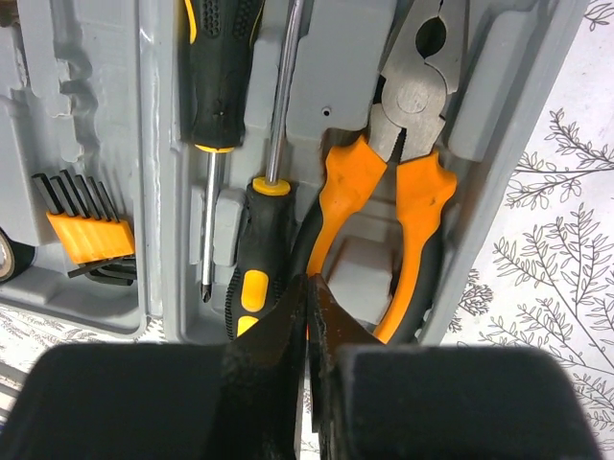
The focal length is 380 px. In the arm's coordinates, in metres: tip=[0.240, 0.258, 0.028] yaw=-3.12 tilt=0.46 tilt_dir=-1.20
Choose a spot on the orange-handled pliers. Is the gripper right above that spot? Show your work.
Orange-handled pliers: at (420, 71)
Where the gripper would land: (309, 279)
Offset right in the picture ≈ 0.035 m
Offset up in the picture ≈ 0.076 m
Picture right, in the arm's axes = (cos(yaw), sin(yaw)) = (cos(-3.12), sin(-3.12)) = (-1.000, -0.022)
Picture up, in the arm's axes = (-sin(yaw), cos(yaw)) = (0.022, -1.000)
Move = offset right × picture right + offset up × picture up = 0.035 × (-1.000, -0.022) + 0.076 × (0.022, -1.000) = (-0.033, -0.077) m
Target = tip + move = (0.240, 0.258) + (-0.033, -0.077) = (0.207, 0.181) m
Length of the move = √((-0.033)² + (-0.077)²) = 0.084 m
Lined up (within 0.02 m)? 0.084 ≥ 0.02, so no
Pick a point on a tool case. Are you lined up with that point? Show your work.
Tool case: at (94, 103)
Where the gripper would land: (309, 279)
Offset right in the picture ≈ -0.090 m
Offset up in the picture ≈ 0.065 m
Picture right, in the arm's axes = (cos(yaw), sin(yaw)) = (cos(-3.12), sin(-3.12)) = (-1.000, -0.022)
Picture up, in the arm's axes = (-sin(yaw), cos(yaw)) = (0.022, -1.000)
Move = offset right × picture right + offset up × picture up = -0.090 × (-1.000, -0.022) + 0.065 × (0.022, -1.000) = (0.091, -0.063) m
Target = tip + move = (0.240, 0.258) + (0.091, -0.063) = (0.331, 0.195) m
Length of the move = √(0.091² + (-0.063)²) = 0.111 m
Lined up (within 0.02 m)? 0.111 ≥ 0.02, so no
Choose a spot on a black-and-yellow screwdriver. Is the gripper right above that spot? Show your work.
Black-and-yellow screwdriver: at (223, 24)
Where the gripper would land: (309, 279)
Offset right in the picture ≈ -0.025 m
Offset up in the picture ≈ 0.090 m
Picture right, in the arm's axes = (cos(yaw), sin(yaw)) = (cos(-3.12), sin(-3.12)) = (-1.000, -0.022)
Picture up, in the arm's axes = (-sin(yaw), cos(yaw)) = (0.022, -1.000)
Move = offset right × picture right + offset up × picture up = -0.025 × (-1.000, -0.022) + 0.090 × (0.022, -1.000) = (0.027, -0.089) m
Target = tip + move = (0.240, 0.258) + (0.027, -0.089) = (0.267, 0.169) m
Length of the move = √(0.027² + (-0.089)²) = 0.093 m
Lined up (within 0.02 m)? 0.093 ≥ 0.02, so no
